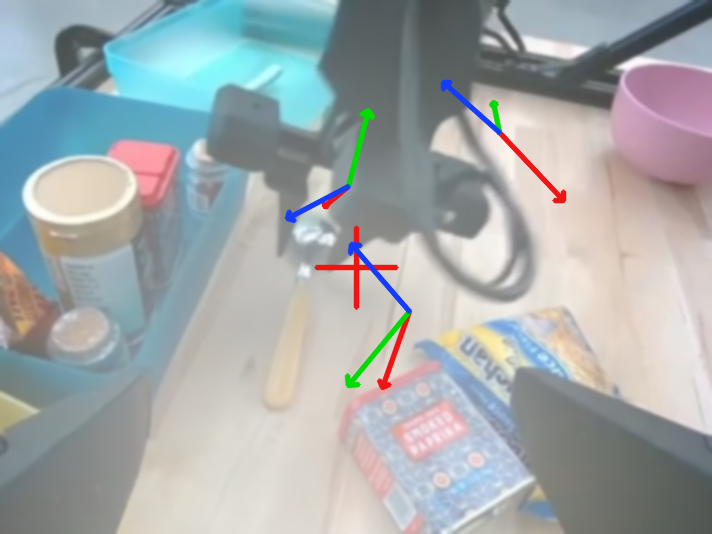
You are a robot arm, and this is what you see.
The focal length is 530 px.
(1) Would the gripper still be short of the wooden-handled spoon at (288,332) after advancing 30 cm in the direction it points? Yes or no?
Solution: No
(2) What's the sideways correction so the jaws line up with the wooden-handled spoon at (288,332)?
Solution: 1.1 cm to the left
